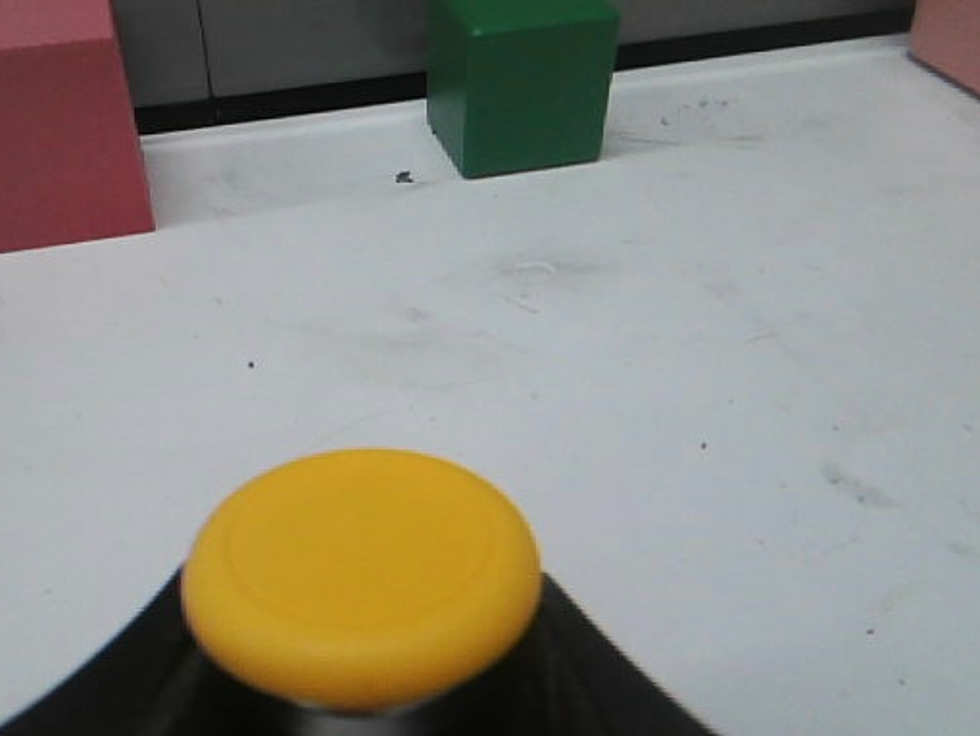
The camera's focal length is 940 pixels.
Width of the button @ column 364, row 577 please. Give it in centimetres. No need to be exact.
4 centimetres

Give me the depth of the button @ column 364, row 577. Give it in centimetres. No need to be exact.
10 centimetres

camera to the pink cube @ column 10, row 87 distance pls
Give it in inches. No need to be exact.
10 inches

